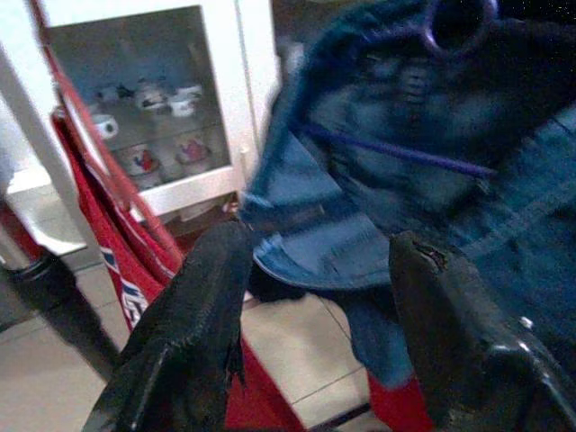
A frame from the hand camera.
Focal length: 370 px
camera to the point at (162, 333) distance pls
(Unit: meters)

Roughly 0.060 m.

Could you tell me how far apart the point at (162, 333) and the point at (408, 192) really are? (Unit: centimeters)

Roughly 25.5 cm.

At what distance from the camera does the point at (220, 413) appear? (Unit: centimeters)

Roughly 7.5 cm.

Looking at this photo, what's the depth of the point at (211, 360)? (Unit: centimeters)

Roughly 6.6 cm.

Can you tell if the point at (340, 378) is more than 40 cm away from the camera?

Yes.

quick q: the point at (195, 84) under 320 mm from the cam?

No.

